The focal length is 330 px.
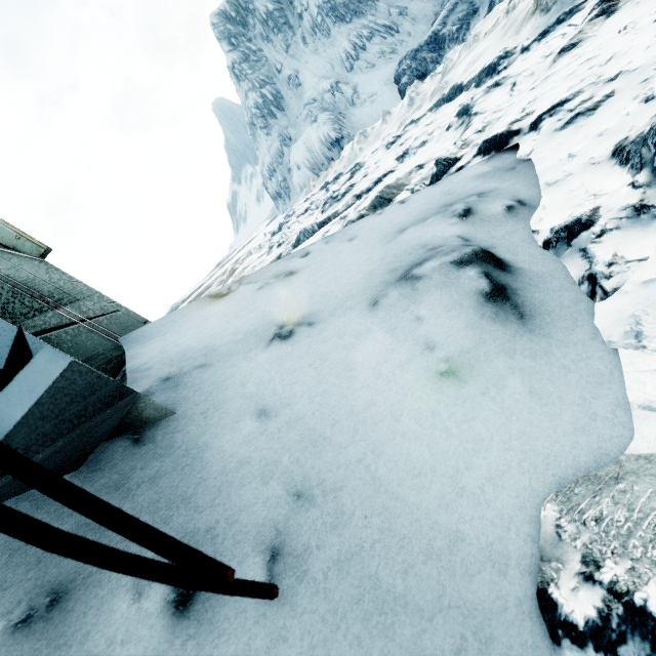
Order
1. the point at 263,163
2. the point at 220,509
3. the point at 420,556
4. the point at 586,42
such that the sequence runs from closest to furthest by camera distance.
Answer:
the point at 420,556 → the point at 220,509 → the point at 586,42 → the point at 263,163

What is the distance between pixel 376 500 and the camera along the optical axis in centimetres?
94

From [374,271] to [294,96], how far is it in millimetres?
22611

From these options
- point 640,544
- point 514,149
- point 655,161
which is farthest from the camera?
point 514,149

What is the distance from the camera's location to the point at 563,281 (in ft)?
4.64

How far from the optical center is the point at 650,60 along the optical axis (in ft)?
7.14

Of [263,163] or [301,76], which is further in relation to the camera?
[263,163]

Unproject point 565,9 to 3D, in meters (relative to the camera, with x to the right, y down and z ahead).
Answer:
(4.18, -5.61, 5.78)

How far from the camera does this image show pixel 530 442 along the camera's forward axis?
0.97m

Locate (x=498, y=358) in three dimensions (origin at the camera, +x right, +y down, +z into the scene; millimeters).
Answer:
(610, 108, 1172)

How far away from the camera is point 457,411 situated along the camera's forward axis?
3.54 ft

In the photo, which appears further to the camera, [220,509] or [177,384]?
[177,384]

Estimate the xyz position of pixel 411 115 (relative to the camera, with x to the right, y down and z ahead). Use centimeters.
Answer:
(250, -636, 981)

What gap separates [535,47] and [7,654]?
8336mm

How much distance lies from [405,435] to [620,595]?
57 centimetres

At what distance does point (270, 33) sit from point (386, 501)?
26332 mm

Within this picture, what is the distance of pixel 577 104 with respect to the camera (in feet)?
7.73

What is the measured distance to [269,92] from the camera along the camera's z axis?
20266 mm

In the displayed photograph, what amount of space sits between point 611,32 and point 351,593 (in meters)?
5.65

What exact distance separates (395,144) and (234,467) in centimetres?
889

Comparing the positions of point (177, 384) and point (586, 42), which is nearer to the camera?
point (177, 384)

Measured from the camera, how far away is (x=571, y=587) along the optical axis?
2.20 feet

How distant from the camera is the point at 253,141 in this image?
894 inches
